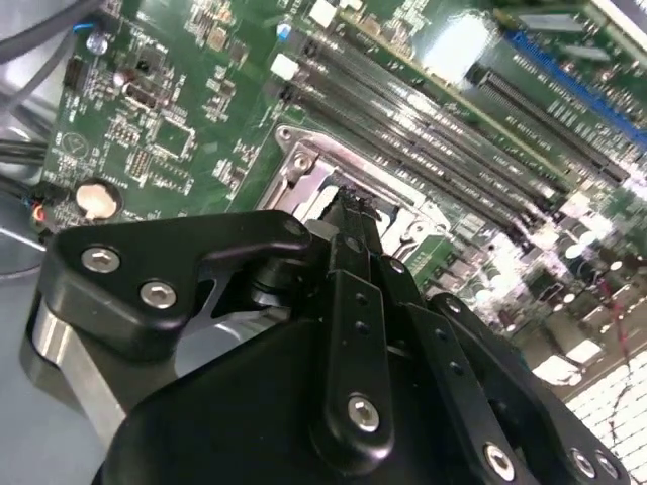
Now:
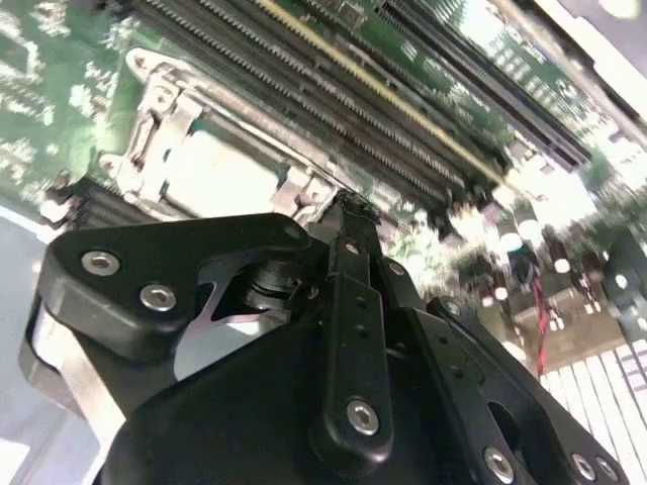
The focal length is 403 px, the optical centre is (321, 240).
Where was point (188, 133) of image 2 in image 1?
[318, 189]
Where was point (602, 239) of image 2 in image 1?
[638, 241]
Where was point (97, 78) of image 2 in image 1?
[243, 151]
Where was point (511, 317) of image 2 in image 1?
[579, 317]
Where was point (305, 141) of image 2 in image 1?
[411, 187]
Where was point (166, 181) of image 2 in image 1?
hidden
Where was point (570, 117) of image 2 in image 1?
[606, 149]
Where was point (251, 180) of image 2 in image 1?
hidden
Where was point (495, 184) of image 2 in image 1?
[565, 201]
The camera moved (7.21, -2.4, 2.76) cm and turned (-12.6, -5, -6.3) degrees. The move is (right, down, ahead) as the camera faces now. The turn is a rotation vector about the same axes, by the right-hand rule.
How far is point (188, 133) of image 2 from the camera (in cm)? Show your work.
In image 1: (318, 189)
Lens distortion: small
With the camera's turn undone = (318, 189) rotated by (12.6, 5, 6.3) degrees = (365, 97)
Shift in x = 365 − 188 = 177 px
Pixels from centre = 365 − 321 = 44 px
Depth = (focal length × move right − pixels from centre × move ahead) / shift = (403 × 7.21 − 44 × 2.76) / 177 = (2905.63 − 121.44) / 177 = 2784.19 / 177 = 15.7 cm
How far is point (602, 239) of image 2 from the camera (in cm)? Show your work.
In image 1: (638, 241)
Lens distortion: small
With the camera's turn undone = (638, 241) rotated by (12.6, 5, 6.3) degrees = (708, 188)
Shift in x = 708 − 602 = 106 px
Pixels from centre = 708 − 321 = 387 px
Depth = (focal length × move right − pixels from centre × move ahead) / shift = (403 × 7.21 − 387 × 2.76) / 106 = (2905.63 − 1068.12) / 106 = 1837.51 / 106 = 17.3 cm
